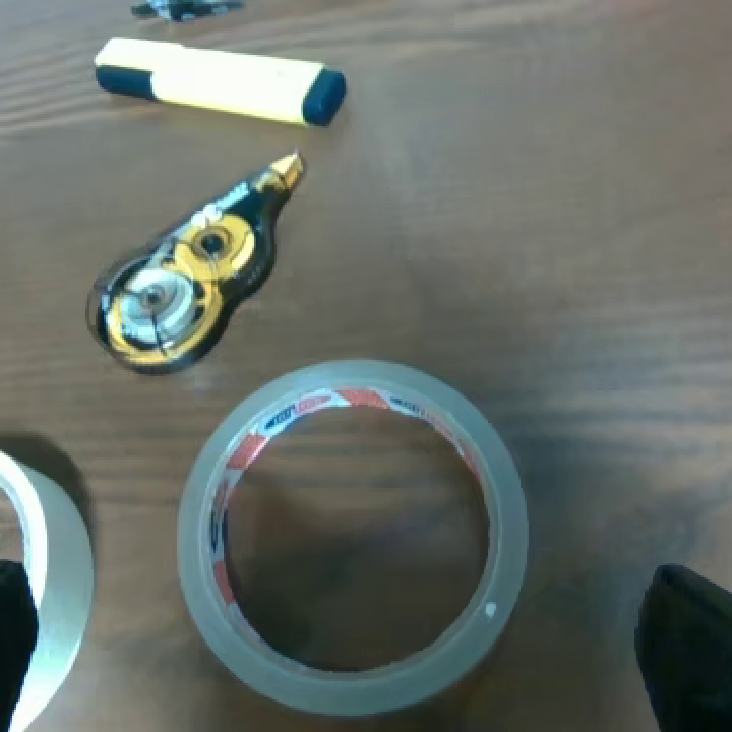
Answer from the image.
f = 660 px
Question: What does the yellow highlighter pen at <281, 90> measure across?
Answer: About 2.5 cm.

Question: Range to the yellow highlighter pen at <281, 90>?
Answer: About 26.1 cm.

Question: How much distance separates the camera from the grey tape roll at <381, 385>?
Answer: About 19.2 cm.

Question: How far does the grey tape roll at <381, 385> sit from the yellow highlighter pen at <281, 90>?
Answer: About 13.8 cm.

